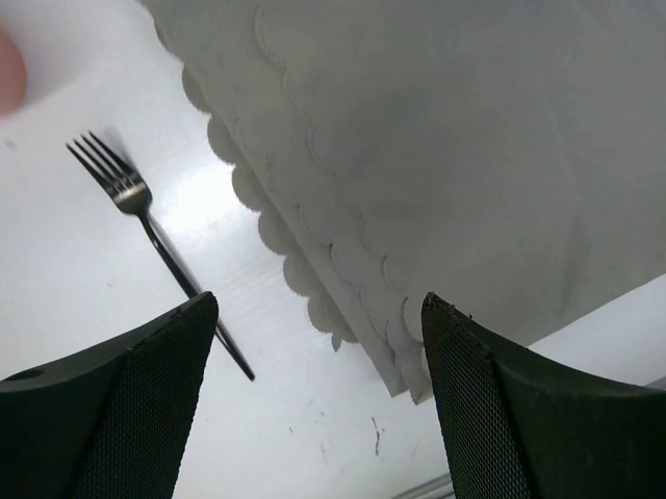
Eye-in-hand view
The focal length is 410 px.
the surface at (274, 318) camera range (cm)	32.2
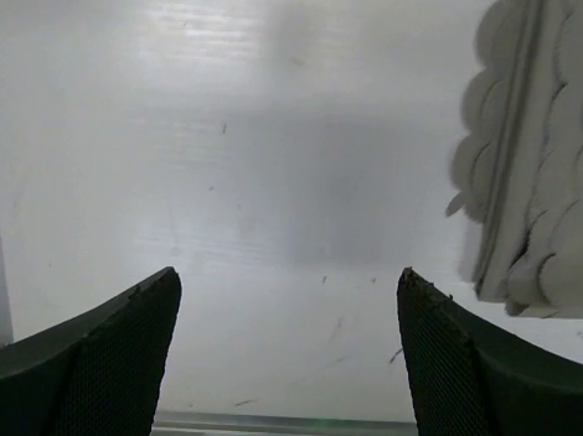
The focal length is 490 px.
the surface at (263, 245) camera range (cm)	30.7
